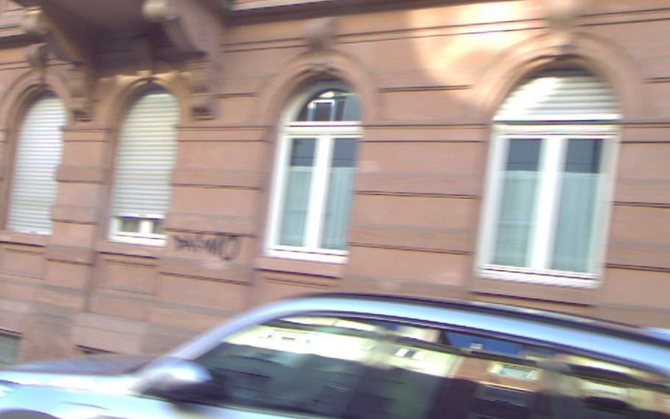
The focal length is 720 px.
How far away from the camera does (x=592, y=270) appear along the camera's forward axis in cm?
631

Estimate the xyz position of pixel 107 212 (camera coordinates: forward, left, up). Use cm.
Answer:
(855, 275, -3)

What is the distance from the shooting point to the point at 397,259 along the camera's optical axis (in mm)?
6744

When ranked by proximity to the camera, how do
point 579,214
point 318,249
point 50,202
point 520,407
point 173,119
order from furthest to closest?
point 50,202
point 173,119
point 318,249
point 579,214
point 520,407

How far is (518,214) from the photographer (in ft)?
22.1

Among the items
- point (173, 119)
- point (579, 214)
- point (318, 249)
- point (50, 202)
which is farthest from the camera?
point (50, 202)

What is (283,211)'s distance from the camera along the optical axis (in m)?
7.75

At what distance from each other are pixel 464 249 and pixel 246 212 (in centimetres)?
232

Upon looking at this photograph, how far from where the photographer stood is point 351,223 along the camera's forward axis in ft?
23.0

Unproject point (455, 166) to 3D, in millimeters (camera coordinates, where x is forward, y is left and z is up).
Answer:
(6655, -1050, 347)

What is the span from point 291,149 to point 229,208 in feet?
2.96

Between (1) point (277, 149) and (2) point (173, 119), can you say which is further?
(2) point (173, 119)

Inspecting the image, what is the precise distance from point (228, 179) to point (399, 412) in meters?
4.99

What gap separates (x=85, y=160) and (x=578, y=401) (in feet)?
23.8

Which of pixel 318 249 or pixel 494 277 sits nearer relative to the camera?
pixel 494 277

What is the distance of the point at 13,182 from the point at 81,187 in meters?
1.47

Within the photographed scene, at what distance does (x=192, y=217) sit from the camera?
7.78 metres

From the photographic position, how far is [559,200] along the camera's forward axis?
6587mm

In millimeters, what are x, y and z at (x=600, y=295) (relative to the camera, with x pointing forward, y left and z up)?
(6009, -2123, -683)

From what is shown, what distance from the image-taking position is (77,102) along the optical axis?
28.5ft

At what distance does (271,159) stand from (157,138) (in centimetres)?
171

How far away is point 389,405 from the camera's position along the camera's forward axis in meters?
2.86

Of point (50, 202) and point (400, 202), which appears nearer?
point (400, 202)
